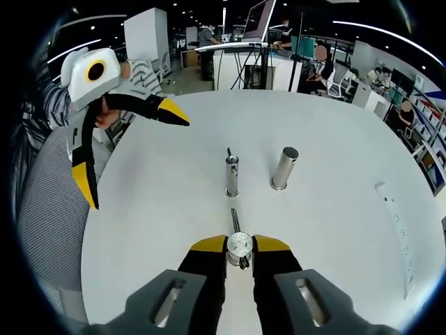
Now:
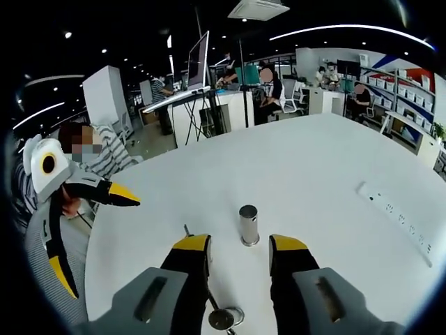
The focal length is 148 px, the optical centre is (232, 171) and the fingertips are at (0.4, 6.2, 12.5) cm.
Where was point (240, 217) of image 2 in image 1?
[282, 155]
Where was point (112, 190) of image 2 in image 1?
[163, 105]
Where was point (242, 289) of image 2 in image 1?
[261, 227]
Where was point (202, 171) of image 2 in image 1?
[246, 114]
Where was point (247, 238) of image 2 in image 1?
[276, 181]
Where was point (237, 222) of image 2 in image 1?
[270, 166]
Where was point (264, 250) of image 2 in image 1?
[288, 198]
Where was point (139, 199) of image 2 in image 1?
[188, 120]
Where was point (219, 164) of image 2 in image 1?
[263, 114]
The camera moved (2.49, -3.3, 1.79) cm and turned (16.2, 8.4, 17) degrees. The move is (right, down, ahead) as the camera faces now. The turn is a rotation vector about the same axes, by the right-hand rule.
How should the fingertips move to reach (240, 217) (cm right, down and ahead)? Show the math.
In image 1: (282, 155)
Lens distortion: too large to triangulate
Depth: about 15.3 cm
Right of the camera: about 0.9 cm
Down from the camera: about 4.9 cm
Offset = (right, down, depth) - fingertips = (0.9, 4.9, 15.3) - (0.4, 6.2, 12.5) = (0.5, -1.3, 2.8) cm
Between the fingers? no
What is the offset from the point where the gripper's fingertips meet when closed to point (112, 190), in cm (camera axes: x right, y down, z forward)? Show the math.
In image 1: (163, 105)
Lens distortion: too large to triangulate
Depth: about 14.3 cm
Right of the camera: about -15.5 cm
Down from the camera: about 2.4 cm
Offset = (right, down, depth) - fingertips = (-15.5, 2.4, 14.3) - (0.4, 6.2, 12.5) = (-15.9, -3.8, 1.8) cm
Between the fingers? no
